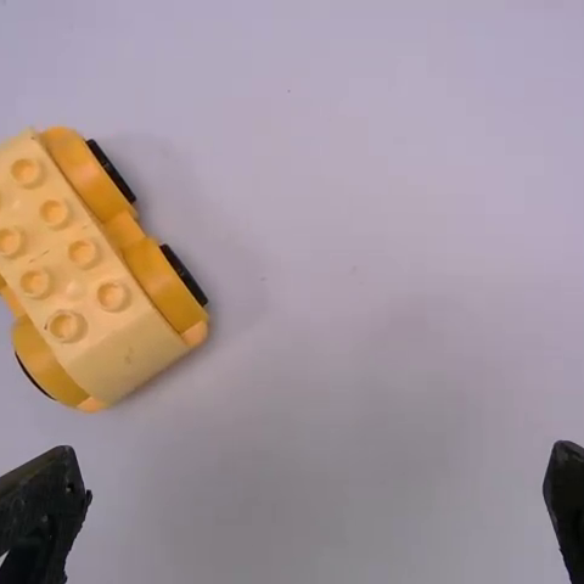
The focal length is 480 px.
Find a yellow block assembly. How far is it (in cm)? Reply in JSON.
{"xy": [35, 218], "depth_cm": 14.4}
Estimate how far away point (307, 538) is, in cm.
17.7
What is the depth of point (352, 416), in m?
0.185
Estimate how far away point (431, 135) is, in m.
0.206
